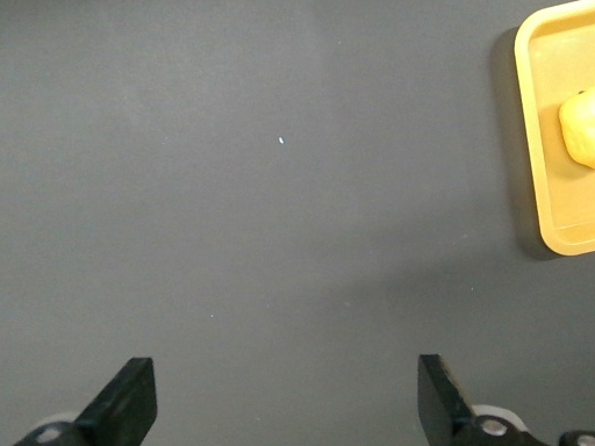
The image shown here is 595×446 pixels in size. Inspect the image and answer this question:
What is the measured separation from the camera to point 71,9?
47.7 cm

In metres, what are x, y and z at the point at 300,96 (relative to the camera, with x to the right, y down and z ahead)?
(0.004, -0.137, 0.488)

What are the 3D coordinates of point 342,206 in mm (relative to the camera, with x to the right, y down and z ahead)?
(51, -19, 511)

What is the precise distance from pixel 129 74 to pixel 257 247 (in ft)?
0.77

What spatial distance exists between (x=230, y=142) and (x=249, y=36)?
11.4 centimetres

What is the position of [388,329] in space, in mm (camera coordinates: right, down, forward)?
(110, 128, 540)

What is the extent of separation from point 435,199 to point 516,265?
128mm

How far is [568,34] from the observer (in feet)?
1.53

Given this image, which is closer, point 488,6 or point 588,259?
point 488,6

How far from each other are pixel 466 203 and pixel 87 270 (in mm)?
444

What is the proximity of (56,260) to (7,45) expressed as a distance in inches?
9.40

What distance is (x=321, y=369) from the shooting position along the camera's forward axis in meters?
0.55

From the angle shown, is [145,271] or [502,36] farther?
[145,271]

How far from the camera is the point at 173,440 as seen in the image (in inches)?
22.63

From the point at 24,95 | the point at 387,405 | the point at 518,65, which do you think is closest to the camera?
the point at 518,65

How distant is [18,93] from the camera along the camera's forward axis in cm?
49.5

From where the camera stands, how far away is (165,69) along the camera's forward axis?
486mm

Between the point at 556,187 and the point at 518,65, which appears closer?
the point at 518,65

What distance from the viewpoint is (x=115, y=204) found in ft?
1.70

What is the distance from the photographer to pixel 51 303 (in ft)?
1.78

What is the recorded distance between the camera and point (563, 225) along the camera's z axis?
509 millimetres

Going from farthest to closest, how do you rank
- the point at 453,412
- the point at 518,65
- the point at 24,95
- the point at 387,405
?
the point at 387,405 > the point at 24,95 > the point at 518,65 > the point at 453,412

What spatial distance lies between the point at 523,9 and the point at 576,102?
11.5cm
